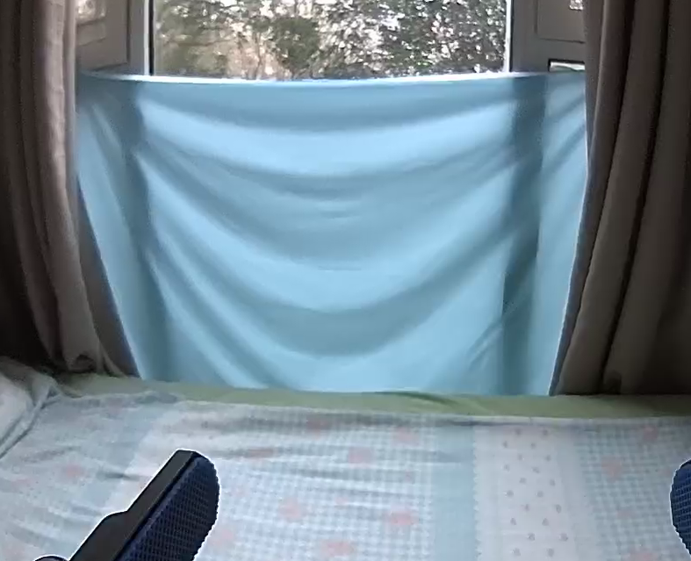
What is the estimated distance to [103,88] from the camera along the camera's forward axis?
127.9 centimetres

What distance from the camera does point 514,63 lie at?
1079 millimetres

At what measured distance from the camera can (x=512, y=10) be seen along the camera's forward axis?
1.035 meters

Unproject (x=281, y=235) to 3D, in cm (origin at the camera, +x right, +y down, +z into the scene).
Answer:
(-15.8, -10.9, 130.9)

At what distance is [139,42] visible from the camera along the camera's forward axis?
1.269 metres

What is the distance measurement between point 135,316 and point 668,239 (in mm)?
1355

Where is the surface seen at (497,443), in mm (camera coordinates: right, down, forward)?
(273, 301, 929)

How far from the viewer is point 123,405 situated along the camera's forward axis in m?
1.156

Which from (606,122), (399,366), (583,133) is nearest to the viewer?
(606,122)

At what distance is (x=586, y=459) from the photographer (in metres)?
0.848

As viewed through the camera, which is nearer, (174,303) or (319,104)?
(319,104)

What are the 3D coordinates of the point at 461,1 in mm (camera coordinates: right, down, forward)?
(235, -636, 1084)

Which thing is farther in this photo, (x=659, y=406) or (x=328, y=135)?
(x=328, y=135)

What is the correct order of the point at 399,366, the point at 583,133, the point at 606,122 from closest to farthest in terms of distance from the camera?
the point at 606,122
the point at 583,133
the point at 399,366

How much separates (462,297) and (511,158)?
1.150ft

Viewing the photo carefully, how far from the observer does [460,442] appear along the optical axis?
37.29 inches

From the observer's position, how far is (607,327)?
1.030 metres

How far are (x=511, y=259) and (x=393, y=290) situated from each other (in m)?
0.290

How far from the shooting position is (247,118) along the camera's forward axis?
4.073ft

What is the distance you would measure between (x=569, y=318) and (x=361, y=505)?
0.590 meters

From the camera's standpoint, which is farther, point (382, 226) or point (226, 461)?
point (382, 226)

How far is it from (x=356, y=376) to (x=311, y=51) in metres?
0.813

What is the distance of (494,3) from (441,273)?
64.7cm
